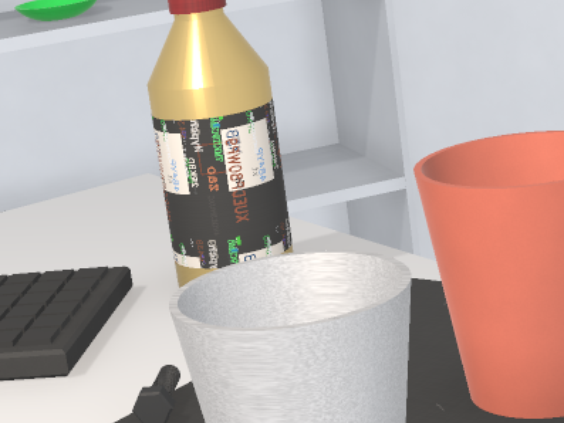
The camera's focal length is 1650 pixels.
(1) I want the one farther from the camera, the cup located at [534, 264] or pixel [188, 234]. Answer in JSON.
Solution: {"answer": "pixel [188, 234]"}
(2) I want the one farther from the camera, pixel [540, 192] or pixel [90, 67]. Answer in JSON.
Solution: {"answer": "pixel [90, 67]"}
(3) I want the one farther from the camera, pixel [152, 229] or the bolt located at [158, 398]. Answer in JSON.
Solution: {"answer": "pixel [152, 229]"}
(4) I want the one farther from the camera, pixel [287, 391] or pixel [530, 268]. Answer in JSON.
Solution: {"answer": "pixel [530, 268]"}
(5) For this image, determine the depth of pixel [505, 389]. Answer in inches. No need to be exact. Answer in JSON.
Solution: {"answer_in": 26}
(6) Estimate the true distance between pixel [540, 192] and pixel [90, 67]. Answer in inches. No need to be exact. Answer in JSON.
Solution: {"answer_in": 49}
